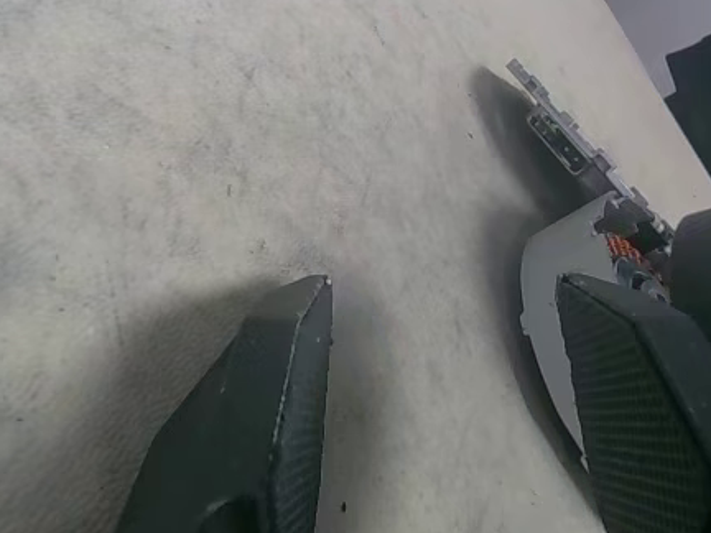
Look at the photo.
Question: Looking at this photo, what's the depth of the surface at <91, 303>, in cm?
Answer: That's 8.0 cm.

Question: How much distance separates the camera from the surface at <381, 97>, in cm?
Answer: Close to 15.8 cm.

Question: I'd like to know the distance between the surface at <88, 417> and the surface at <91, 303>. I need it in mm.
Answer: approx 14 mm

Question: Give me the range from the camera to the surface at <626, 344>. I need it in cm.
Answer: Maybe 7.9 cm.

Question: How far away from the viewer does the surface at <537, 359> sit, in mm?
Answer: It's roughly 154 mm from the lens.

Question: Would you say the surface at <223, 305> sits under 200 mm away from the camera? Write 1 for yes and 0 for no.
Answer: 1

